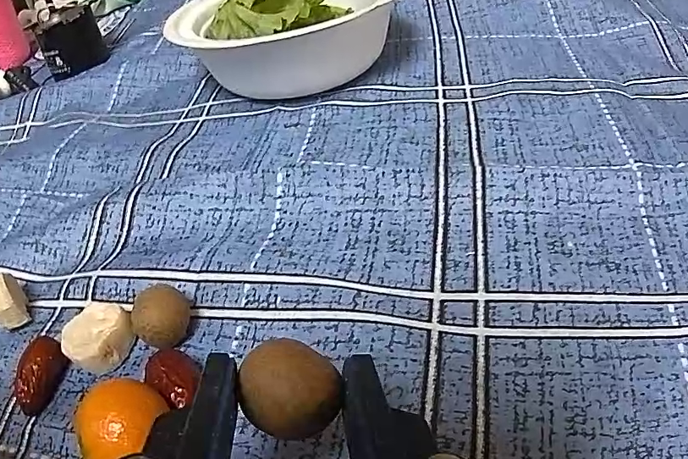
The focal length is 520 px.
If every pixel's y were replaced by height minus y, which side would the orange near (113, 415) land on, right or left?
left
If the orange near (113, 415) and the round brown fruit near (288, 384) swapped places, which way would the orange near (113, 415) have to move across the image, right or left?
right
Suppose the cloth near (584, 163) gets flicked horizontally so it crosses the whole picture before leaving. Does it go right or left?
left
